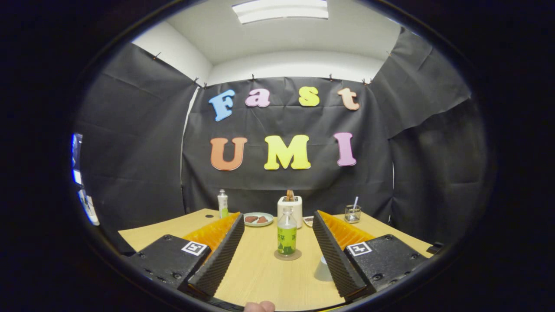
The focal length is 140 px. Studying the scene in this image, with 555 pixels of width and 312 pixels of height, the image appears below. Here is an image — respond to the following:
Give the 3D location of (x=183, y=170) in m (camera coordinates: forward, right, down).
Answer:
(0.914, -0.789, 0.108)

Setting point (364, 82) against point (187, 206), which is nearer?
point (187, 206)

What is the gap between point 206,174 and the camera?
3.099 ft

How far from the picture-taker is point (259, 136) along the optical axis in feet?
3.365

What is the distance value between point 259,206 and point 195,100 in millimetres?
1248

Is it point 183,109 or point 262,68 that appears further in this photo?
point 262,68

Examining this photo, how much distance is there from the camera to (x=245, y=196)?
0.921 metres

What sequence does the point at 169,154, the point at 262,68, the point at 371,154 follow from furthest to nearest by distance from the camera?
the point at 262,68 > the point at 371,154 > the point at 169,154

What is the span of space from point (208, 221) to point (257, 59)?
2.005 metres

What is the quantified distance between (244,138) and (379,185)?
1147mm

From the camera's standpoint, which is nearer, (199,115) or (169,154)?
(169,154)

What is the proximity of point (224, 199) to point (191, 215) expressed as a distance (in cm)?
28.1

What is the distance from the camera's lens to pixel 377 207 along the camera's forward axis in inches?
33.87

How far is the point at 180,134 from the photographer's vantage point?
895 millimetres

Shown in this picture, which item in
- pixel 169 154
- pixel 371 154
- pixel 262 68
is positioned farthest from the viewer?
pixel 262 68

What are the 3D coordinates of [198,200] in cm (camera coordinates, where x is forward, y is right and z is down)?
(91.3, -65.1, 37.6)

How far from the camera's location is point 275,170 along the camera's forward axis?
0.970 m

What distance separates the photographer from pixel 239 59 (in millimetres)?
1363

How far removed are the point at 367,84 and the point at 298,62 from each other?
853 mm

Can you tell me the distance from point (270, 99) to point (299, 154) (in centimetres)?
58.1

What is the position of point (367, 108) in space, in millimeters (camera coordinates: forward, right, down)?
(1015, 778, -524)

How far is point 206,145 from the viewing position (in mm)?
1011

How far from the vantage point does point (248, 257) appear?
0.326 meters
